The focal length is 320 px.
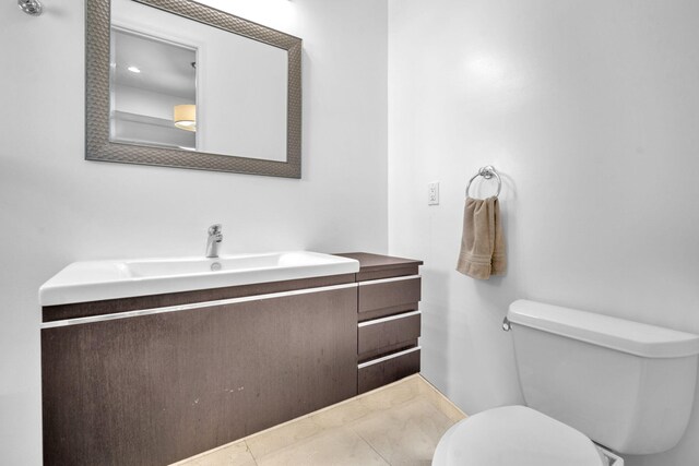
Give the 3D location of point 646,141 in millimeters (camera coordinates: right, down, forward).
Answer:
(865, -268, 931)

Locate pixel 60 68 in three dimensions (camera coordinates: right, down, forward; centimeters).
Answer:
(-100, -57, 110)

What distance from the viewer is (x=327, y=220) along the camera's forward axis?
1.71 m

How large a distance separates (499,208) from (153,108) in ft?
4.72

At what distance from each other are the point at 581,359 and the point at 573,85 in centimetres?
89

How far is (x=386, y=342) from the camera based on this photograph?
4.35 ft

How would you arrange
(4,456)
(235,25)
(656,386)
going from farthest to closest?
(235,25), (4,456), (656,386)

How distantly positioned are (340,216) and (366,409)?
0.94 metres

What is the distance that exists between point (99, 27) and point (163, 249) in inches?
32.6

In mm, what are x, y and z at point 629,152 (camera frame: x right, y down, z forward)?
(845, -244, 962)

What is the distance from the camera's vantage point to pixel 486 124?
4.47 ft

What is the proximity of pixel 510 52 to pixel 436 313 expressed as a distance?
1213 mm

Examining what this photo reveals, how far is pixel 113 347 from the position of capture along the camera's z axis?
0.80 m

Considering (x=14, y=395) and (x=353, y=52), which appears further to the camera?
(x=353, y=52)

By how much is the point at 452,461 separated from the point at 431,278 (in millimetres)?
1010

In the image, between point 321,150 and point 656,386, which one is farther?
point 321,150

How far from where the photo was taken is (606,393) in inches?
34.1

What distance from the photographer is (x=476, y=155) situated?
4.62 feet

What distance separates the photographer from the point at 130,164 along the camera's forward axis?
121cm

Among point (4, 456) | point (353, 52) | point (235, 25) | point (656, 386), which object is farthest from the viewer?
point (353, 52)

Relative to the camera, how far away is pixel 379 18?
6.23 ft

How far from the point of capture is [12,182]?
1050mm

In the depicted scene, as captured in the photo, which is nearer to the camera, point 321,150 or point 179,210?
point 179,210
